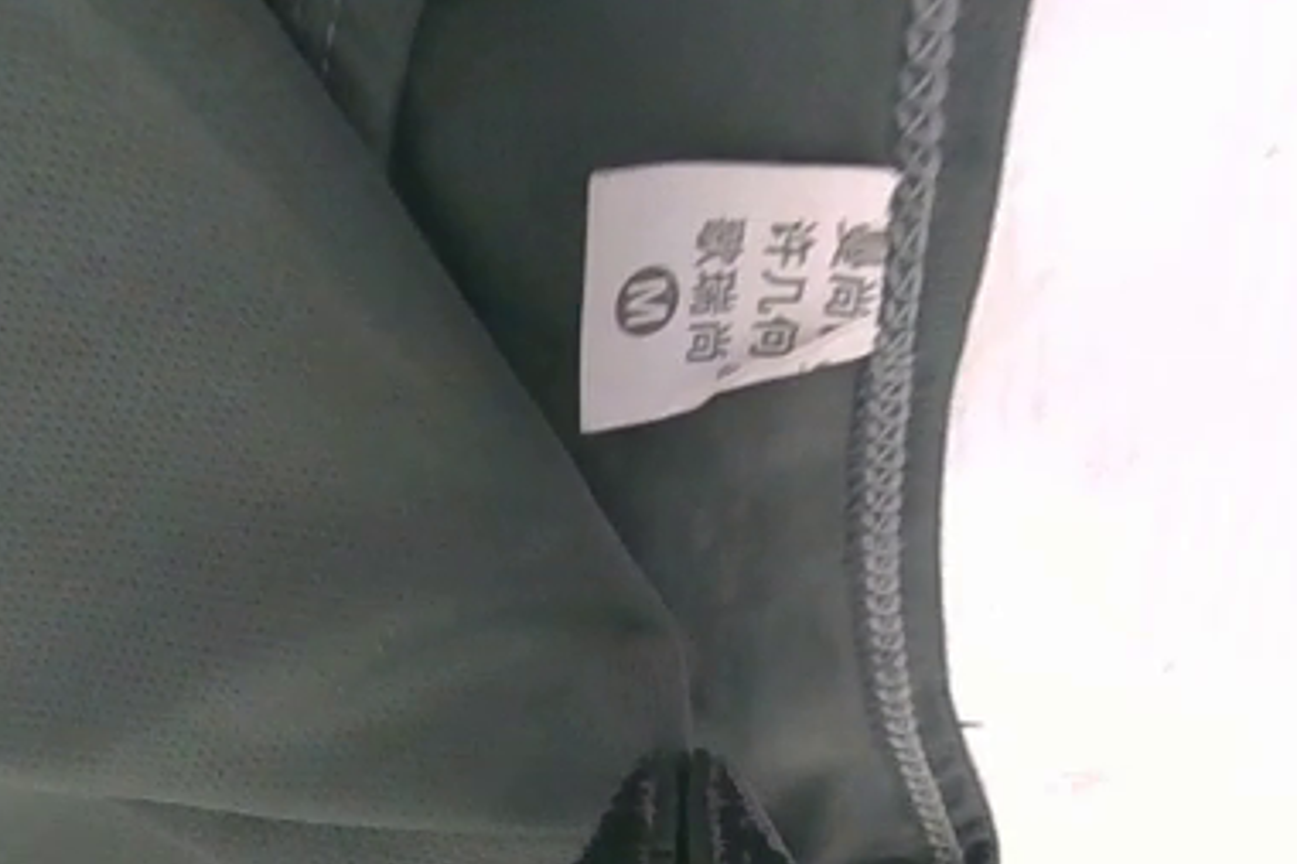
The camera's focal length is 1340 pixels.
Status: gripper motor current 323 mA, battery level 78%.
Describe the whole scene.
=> A dark grey-green piece of fabric, apparently a garment, fills most of the view, with a stitched seam running down its right side. A white tag printed with Chinese characters and a circled letter M is attached at the seam. The dark tips of a gripper show at the bottom edge, and a bright white surface is visible on the right.
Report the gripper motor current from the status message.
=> 323 mA
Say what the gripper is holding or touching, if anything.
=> Possibly touching the dark green fabric
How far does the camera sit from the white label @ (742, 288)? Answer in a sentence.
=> It's roughly 114 millimeters from the lens.
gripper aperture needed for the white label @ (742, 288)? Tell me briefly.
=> About 26 millimeters, judging by the image.
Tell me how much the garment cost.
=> I can't tell the garment's price from the photo.
